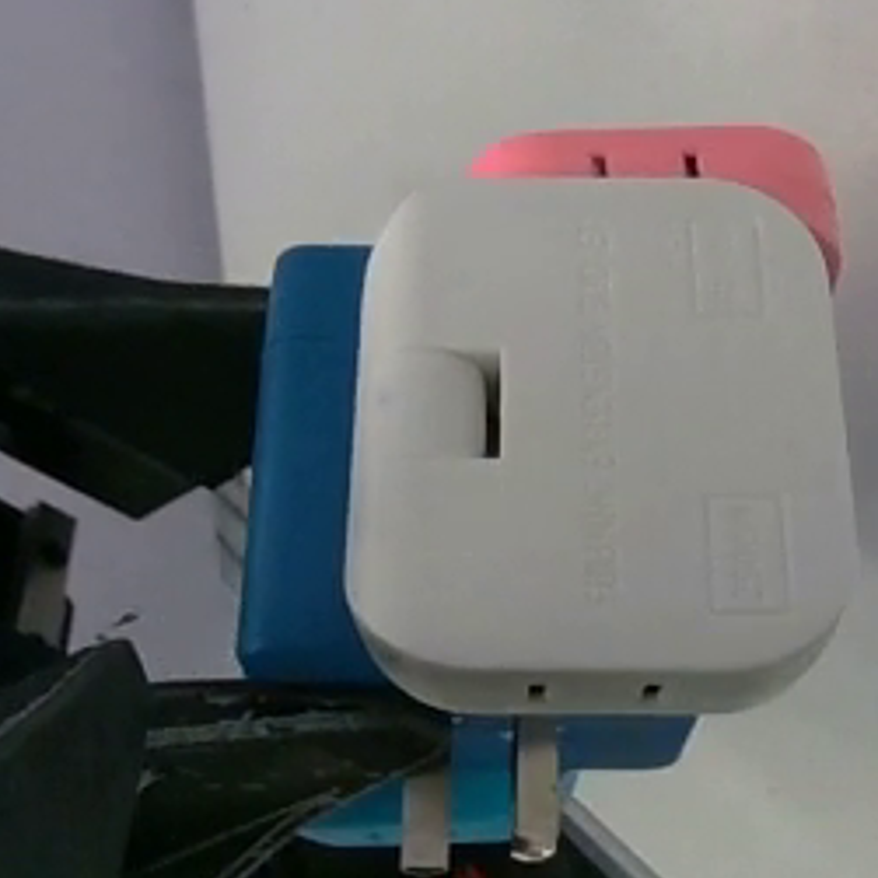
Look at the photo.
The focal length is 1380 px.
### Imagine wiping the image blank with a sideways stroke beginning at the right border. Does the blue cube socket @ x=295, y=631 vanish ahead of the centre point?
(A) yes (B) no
(B) no

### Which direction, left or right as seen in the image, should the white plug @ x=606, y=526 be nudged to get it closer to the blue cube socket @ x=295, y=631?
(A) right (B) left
(B) left

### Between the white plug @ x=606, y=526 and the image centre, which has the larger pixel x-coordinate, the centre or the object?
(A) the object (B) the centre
(A) the object

